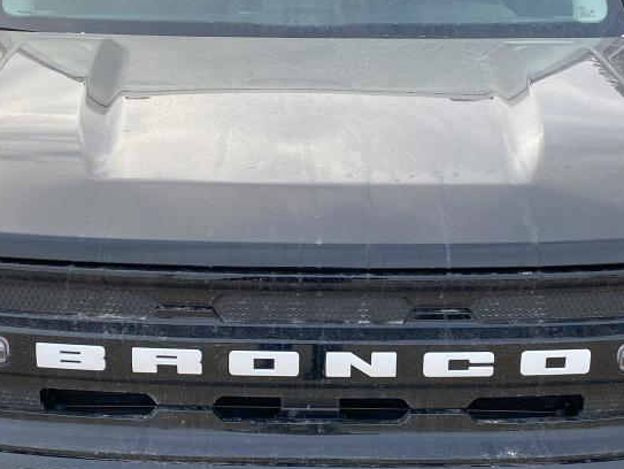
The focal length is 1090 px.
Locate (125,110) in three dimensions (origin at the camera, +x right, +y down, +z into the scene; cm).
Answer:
(-33, -22, 191)

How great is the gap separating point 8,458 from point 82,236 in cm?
34

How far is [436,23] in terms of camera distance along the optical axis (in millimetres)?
2574

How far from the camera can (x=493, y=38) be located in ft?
8.19

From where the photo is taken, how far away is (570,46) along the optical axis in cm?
243

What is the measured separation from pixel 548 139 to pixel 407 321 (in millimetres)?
452

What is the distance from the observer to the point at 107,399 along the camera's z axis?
1612 mm

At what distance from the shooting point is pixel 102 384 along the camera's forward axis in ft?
5.15

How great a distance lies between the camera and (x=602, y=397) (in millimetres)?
1620

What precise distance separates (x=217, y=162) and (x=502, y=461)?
2.02 feet

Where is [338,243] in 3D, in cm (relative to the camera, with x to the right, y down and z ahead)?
(4, 1, 153)

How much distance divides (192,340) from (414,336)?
12.5 inches

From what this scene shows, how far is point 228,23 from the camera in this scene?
8.28 ft

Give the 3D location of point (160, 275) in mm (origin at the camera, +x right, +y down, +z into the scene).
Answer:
(-214, 58, 1527)

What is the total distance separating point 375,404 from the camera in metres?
1.60

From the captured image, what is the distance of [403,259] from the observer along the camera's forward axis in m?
1.52

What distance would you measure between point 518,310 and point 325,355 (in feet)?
0.94

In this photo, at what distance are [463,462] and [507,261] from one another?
11.7 inches
